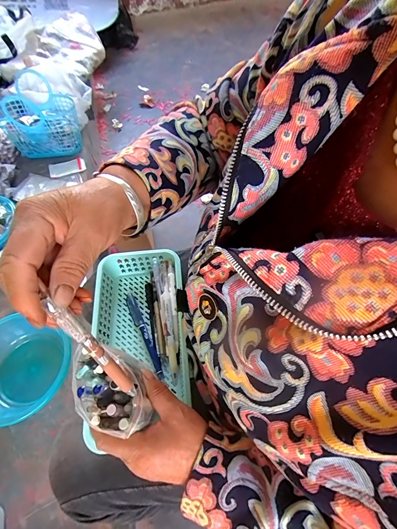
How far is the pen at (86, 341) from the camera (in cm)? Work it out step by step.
Opposite edges: (40, 291), (135, 388)
Actual size across the view ≈ 10.5 cm
Apparent size = √((135 − 40)² + (388 − 291)²) = 136 px
Focal length ≈ 280 px
Depth = focal length × actual size ÷ apparent size = 280 × 10.5 ÷ 136 = 21.6 cm
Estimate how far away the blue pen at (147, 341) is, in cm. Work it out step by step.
Opposite edges: (127, 293), (163, 379)
Actual size across the view ≈ 14.0 cm
Apparent size = √((163 − 127)² + (379 − 293)²) = 93 px
Depth = focal length × actual size ÷ apparent size = 280 × 14.0 ÷ 93 = 42.2 cm
